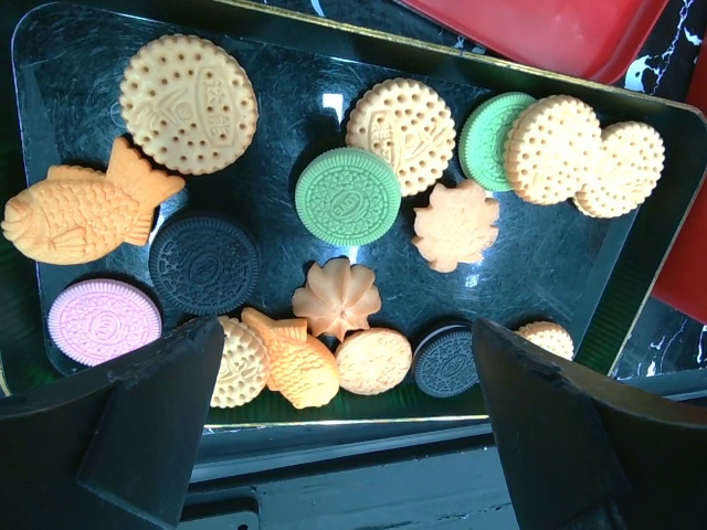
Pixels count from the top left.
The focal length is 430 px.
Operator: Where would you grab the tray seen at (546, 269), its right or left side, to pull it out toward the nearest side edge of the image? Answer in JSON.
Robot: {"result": "right"}
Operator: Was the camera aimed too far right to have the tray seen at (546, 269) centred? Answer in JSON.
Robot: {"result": "no"}
